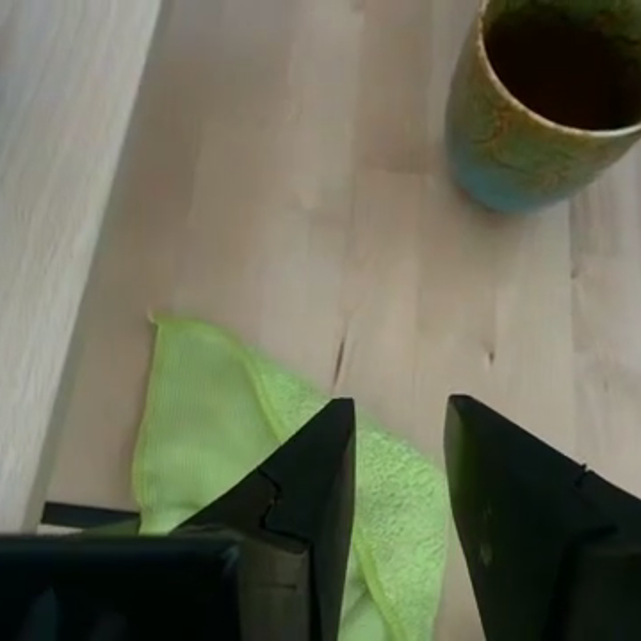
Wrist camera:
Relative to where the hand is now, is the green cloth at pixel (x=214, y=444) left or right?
Left.

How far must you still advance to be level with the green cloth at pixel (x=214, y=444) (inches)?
Approx. 6.7 inches.

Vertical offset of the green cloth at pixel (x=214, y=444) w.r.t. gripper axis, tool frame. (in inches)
4.3 inches down.

